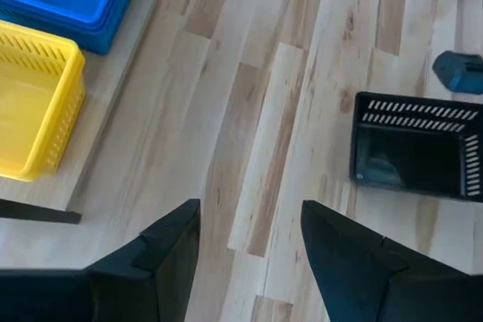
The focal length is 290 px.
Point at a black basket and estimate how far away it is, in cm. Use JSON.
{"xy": [418, 155], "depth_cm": 39.1}
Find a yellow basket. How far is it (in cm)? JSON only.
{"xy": [14, 88], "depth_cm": 28.1}
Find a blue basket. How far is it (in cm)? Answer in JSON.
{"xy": [94, 35], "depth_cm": 25.8}
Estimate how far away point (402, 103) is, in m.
0.35
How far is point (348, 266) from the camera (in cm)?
7.4
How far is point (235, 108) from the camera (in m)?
0.37
